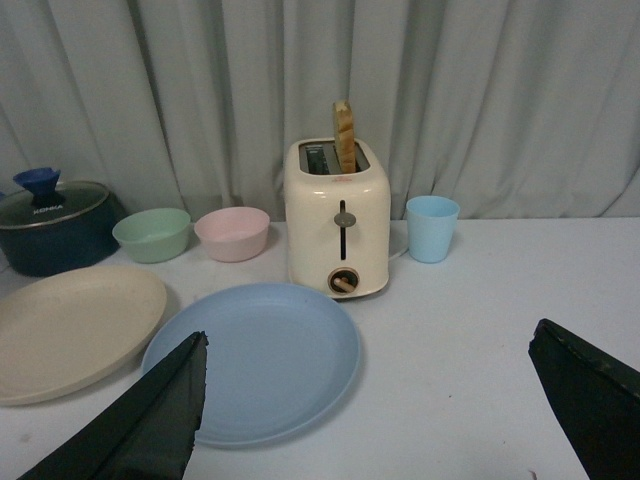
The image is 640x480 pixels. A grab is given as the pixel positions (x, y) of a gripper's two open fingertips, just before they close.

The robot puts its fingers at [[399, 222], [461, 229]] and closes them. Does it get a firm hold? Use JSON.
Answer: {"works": true}

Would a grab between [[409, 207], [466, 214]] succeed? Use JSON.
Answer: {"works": false, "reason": "slips"}

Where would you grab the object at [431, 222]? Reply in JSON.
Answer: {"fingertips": [[399, 218], [461, 226]]}

